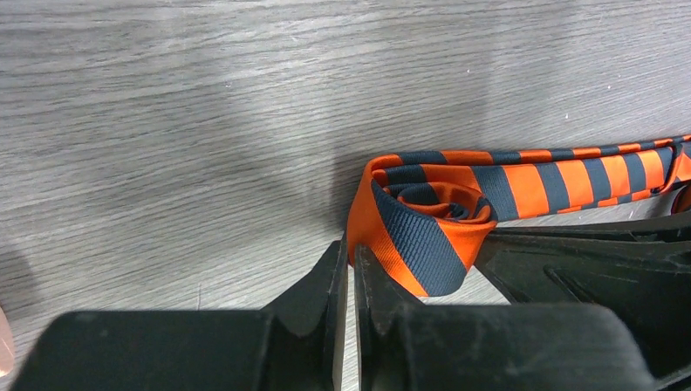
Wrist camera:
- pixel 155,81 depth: 11.7 centimetres.
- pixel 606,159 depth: 26.4 centimetres.
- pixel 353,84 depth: 15.1 centimetres.
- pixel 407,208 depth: 14.0 centimetres.
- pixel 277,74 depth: 13.4 centimetres.
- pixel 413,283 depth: 14.7 centimetres.
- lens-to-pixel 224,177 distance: 13.8 centimetres.
